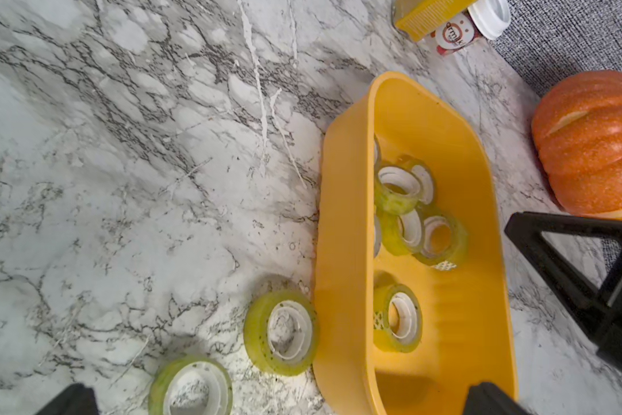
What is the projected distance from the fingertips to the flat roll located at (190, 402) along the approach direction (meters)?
0.073

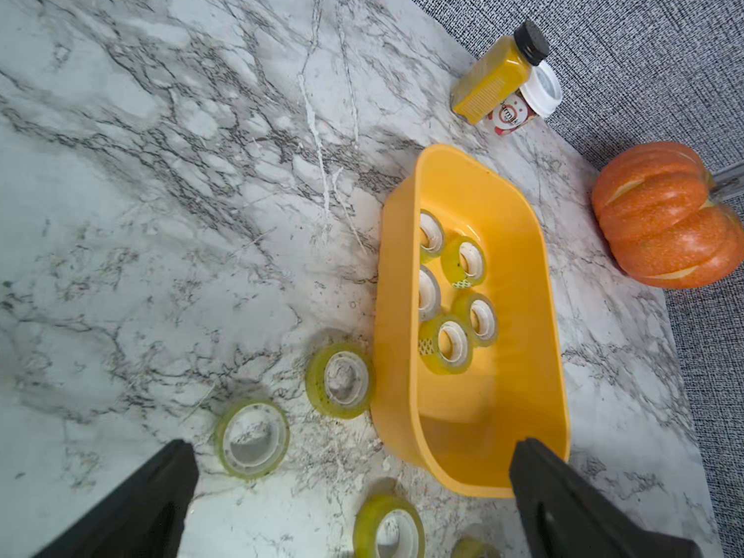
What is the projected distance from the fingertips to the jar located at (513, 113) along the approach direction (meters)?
0.386

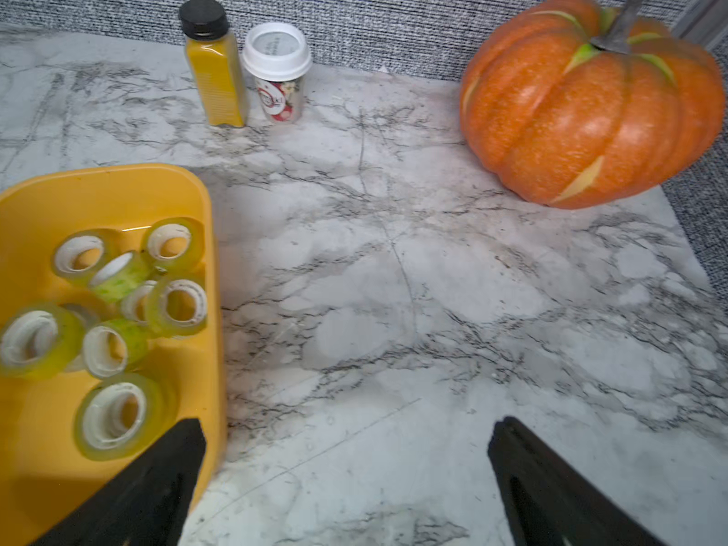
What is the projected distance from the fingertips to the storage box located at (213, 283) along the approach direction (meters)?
0.124

